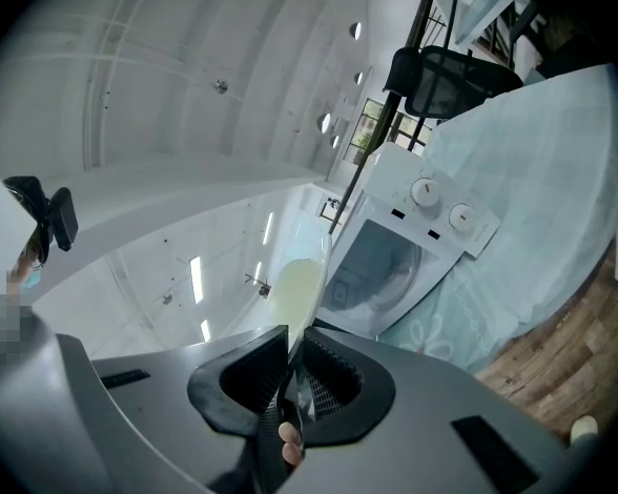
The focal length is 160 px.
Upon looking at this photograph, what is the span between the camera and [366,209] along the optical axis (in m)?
0.259

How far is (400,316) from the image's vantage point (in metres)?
0.363

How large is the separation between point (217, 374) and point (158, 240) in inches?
130.38

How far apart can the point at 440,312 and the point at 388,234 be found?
304 mm

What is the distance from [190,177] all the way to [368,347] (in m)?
1.992

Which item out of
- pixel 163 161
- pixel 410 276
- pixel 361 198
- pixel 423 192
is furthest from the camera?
pixel 163 161

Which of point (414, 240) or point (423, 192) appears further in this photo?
point (414, 240)

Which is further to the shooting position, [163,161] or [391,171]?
[163,161]

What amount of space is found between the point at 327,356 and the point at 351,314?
433 mm

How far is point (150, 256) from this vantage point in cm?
202.8

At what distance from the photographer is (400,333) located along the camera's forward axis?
33.4 cm

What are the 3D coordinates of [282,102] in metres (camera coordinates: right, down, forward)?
(-0.614, -3.609, 3.119)

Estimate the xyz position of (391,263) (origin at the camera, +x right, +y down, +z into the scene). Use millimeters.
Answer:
(256, 50, 464)

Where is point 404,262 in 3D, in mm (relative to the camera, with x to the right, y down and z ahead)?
(254, 40, 391)

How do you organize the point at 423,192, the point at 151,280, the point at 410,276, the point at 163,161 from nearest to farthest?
the point at 423,192 → the point at 410,276 → the point at 163,161 → the point at 151,280

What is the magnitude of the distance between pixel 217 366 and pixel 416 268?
1.293ft

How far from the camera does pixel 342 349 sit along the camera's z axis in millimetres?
71

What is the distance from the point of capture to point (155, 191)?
2.961ft

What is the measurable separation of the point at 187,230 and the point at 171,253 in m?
0.558

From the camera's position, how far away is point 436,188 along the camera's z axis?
17.4 centimetres

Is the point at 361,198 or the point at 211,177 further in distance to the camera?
the point at 211,177

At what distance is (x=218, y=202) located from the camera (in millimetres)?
1491

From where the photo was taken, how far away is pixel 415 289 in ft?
1.010
